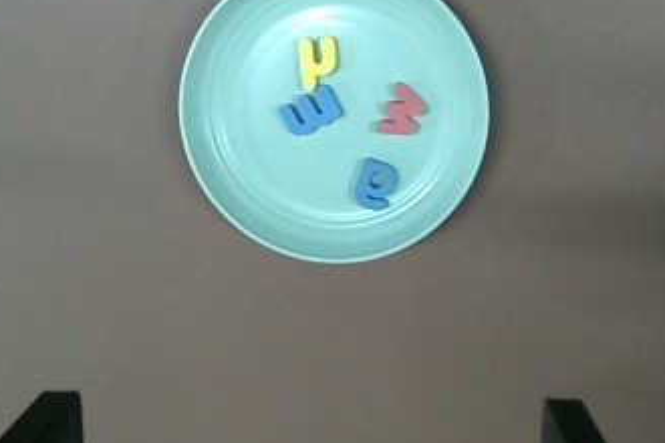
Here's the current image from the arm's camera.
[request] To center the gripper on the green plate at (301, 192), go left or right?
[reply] Left.
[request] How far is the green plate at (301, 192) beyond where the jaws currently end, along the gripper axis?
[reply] 36.9 centimetres.
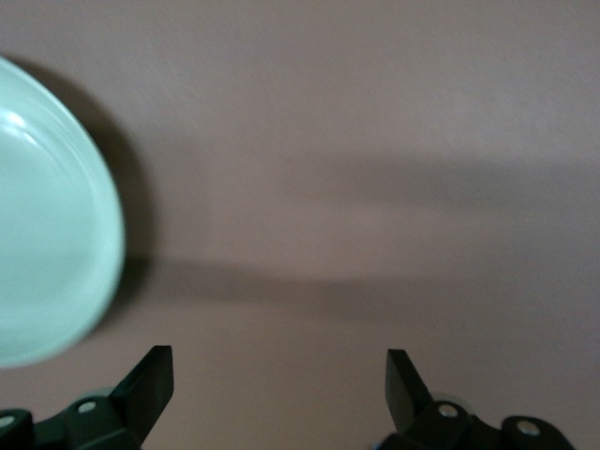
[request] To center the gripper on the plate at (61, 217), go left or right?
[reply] Left.
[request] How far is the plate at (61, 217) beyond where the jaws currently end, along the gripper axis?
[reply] 7.5 centimetres.
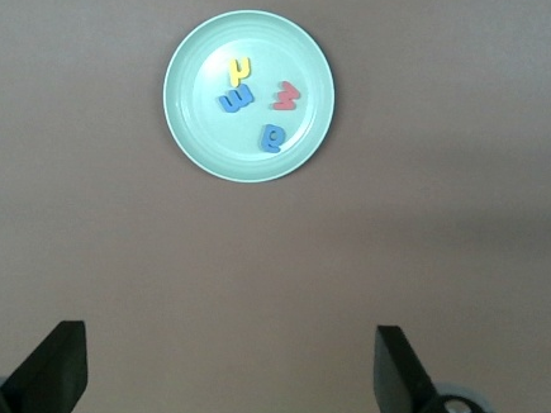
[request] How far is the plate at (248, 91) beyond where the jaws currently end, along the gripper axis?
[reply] 43.6 centimetres.
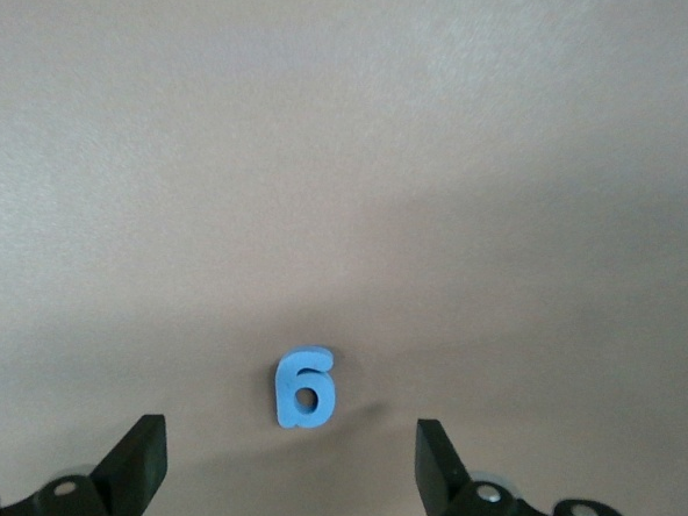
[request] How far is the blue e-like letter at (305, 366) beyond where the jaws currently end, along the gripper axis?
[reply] 1.4 centimetres.
